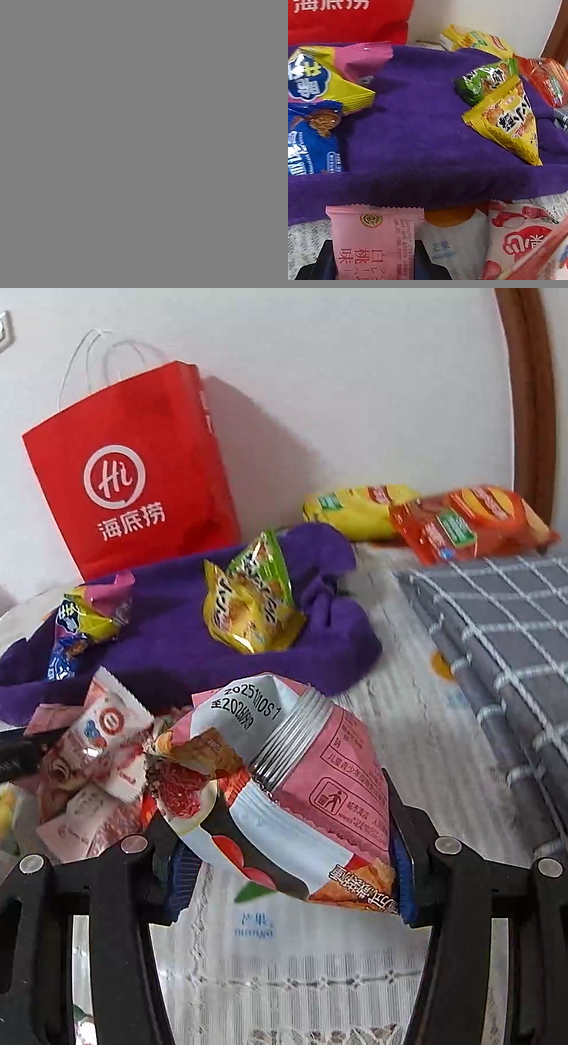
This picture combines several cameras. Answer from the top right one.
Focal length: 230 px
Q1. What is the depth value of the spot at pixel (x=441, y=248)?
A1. About 12.8 cm.

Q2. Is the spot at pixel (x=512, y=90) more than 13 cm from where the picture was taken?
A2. Yes.

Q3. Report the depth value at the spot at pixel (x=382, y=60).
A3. About 18.5 cm.

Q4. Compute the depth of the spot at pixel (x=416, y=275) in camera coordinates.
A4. About 9.0 cm.

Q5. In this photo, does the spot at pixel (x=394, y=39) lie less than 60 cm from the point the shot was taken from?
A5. Yes.

